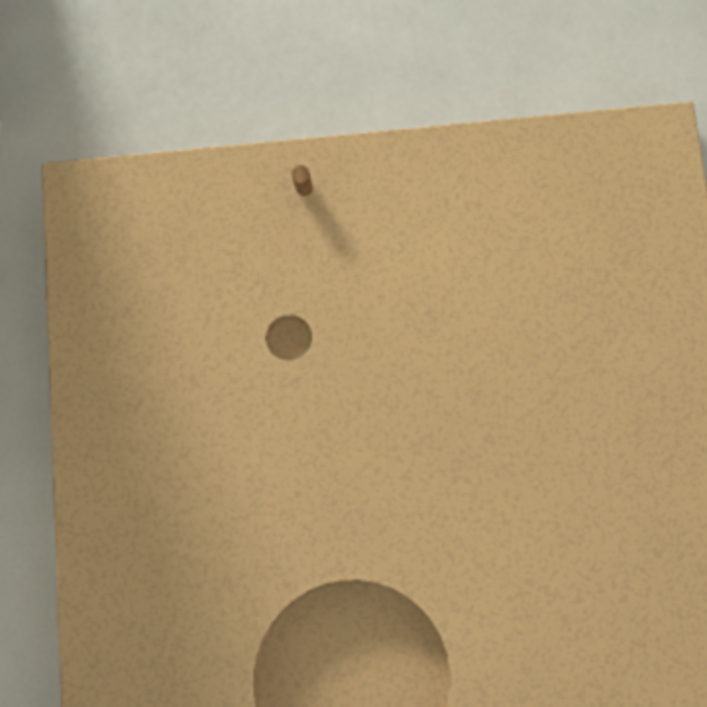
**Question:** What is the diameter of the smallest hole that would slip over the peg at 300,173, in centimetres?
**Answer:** 0.4

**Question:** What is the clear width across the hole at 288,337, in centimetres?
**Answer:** 1.1

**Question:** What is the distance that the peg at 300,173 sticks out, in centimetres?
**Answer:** 0.9

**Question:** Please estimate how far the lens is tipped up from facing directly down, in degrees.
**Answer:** 13

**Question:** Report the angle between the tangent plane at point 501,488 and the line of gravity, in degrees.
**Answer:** 90

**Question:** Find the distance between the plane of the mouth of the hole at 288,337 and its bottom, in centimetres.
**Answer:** 0.5

